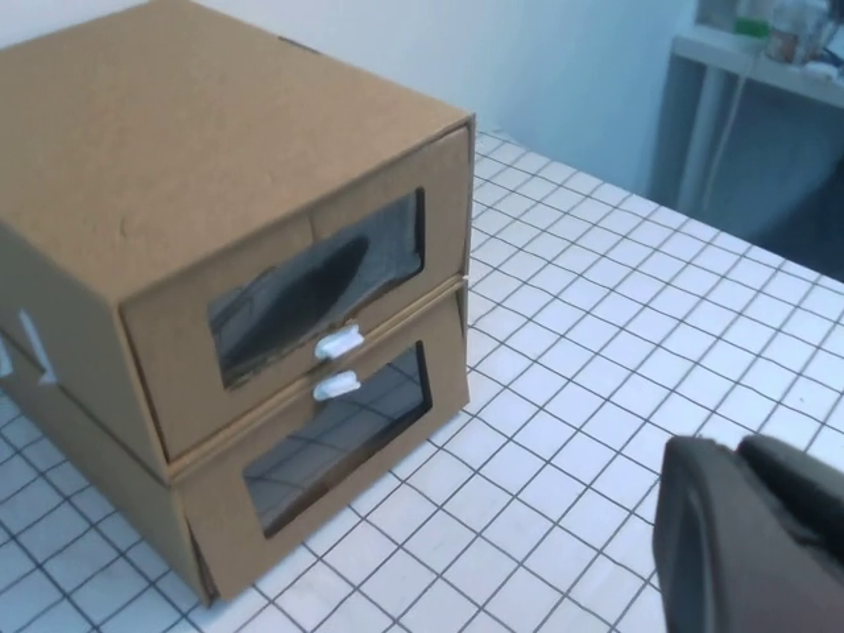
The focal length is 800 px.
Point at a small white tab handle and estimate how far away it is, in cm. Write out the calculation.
Pixel: (335, 385)
Edge pixels: (312, 394), (357, 378)
Size in the image = √((357 - 312)² + (394 - 378)²) = 48 px
Physical size ≈ 3.3 cm
Distance from the camera = focal length × physical size / size in the image = 800 × 3.3 / 48 = 55.0 cm
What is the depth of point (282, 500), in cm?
57.5
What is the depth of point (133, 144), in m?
0.471
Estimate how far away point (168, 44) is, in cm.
57.9
